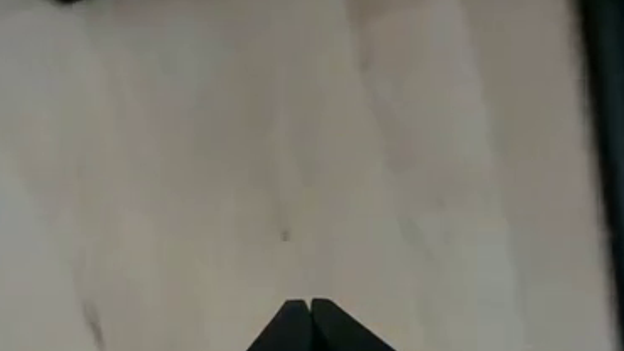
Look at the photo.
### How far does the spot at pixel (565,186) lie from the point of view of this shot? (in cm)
About 26.0 centimeters.

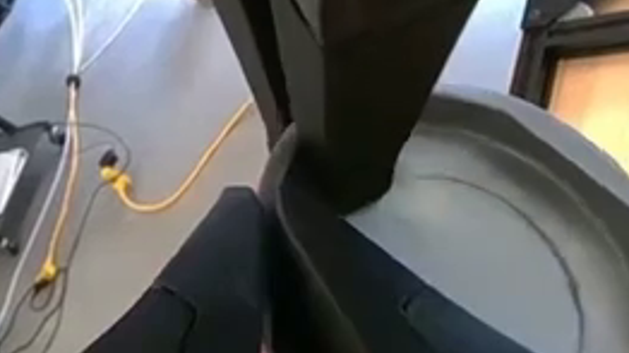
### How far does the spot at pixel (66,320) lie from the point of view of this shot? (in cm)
About 250.5 centimeters.

